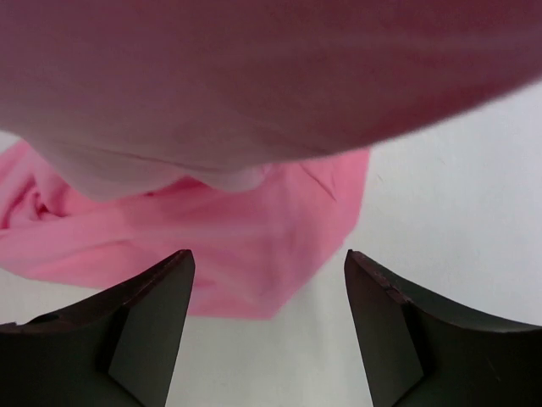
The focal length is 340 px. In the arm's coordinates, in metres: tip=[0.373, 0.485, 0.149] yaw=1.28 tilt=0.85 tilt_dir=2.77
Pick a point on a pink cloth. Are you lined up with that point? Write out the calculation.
Pink cloth: at (258, 242)
Spot straight below the gripper: (256, 226)
Error right in the image ≈ 0.002 m
Error up in the image ≈ -0.013 m
Image right, in the arm's axes = (cos(yaw), sin(yaw)) = (cos(1.28), sin(1.28)) = (0.287, 0.958)
Image up, in the arm's axes = (-sin(yaw), cos(yaw)) = (-0.958, 0.287)
Move = error right × image right + error up × image up = 0.002 × (0.287, 0.958) + (-0.013) × (-0.958, 0.287) = (0.013, -0.002) m
Goal = tip + move = (0.373, 0.485) + (0.013, -0.002) = (0.386, 0.483) m
Length of the move = √(0.013² + (-0.002)²) = 0.013 m
Lined up (within 0.02 m)? 0.013 < 0.02, so yes
